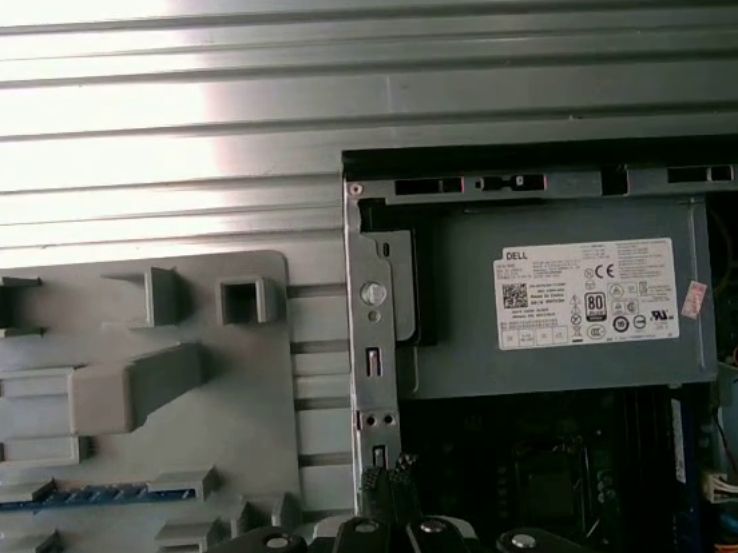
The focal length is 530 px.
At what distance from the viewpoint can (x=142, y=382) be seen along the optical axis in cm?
24.3

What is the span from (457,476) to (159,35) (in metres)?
0.375

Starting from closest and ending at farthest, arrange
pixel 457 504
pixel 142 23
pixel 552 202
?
pixel 552 202 → pixel 457 504 → pixel 142 23

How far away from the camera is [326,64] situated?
38.3cm

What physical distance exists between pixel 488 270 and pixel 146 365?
0.169 meters

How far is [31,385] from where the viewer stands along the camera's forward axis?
13.73 inches

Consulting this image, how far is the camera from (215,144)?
0.377 m

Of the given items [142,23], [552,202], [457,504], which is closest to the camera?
[552,202]

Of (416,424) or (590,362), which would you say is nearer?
(590,362)

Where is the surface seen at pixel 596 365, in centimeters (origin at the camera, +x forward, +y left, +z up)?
(22.3, -9.5, -3.7)

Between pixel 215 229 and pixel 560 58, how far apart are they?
27.9 cm

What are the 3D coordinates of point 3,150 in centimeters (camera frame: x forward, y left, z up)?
(37.1, 26.3, 9.1)

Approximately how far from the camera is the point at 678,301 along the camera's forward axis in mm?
225

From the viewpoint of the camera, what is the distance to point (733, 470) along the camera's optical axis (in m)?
0.367

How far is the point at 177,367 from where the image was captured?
0.316 metres

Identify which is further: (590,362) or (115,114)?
(115,114)

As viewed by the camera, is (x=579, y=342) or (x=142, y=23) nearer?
(x=579, y=342)

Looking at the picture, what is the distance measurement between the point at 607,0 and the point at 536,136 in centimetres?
11.6

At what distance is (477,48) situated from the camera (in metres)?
0.388

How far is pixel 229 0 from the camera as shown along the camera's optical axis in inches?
15.03

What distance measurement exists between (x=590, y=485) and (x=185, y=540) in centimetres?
27.2

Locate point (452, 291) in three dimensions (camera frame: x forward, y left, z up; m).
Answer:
(0.221, -0.034, -0.006)

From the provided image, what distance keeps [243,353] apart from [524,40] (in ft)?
0.994
